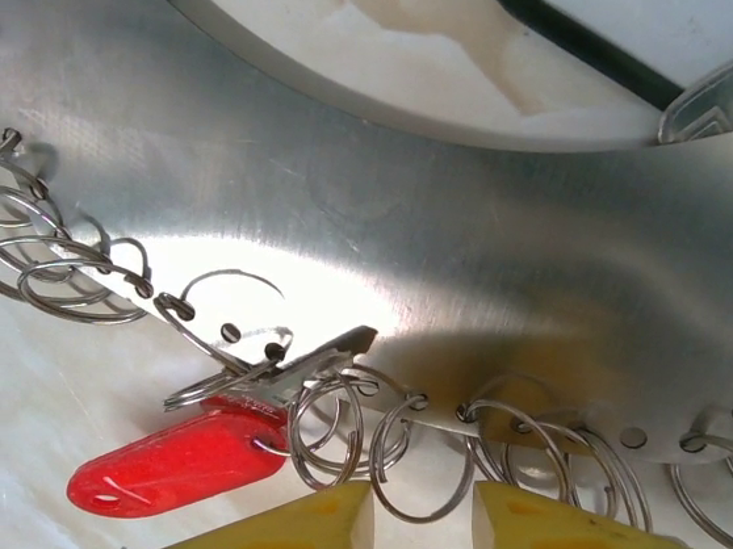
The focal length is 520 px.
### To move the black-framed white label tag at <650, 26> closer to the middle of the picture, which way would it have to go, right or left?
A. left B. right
A.

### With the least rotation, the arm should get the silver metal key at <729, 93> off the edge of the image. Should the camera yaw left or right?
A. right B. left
B.

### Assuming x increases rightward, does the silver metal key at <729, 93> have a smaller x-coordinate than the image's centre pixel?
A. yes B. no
B.

